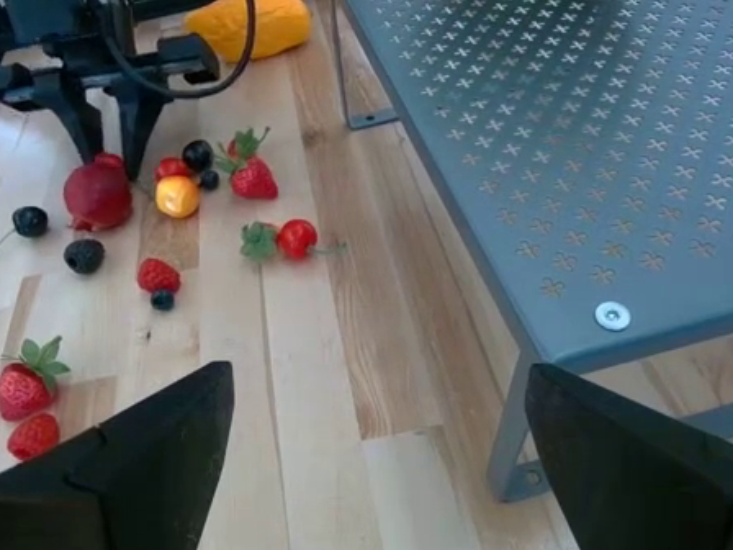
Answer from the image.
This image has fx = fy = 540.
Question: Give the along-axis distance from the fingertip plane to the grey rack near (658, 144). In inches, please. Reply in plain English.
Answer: Moving straight along its axis, the tool tip reaches the level of the grey rack near (658, 144) after 4.0 inches.

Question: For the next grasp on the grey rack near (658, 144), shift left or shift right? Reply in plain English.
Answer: From the hand's current position, the grey rack near (658, 144) is to the right.

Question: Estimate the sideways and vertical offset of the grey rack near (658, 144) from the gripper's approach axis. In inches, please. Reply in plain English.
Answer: The alignment correction needed for the grey rack near (658, 144) in the tool frame is 4.2 inches to the right and 1.5 inches up.

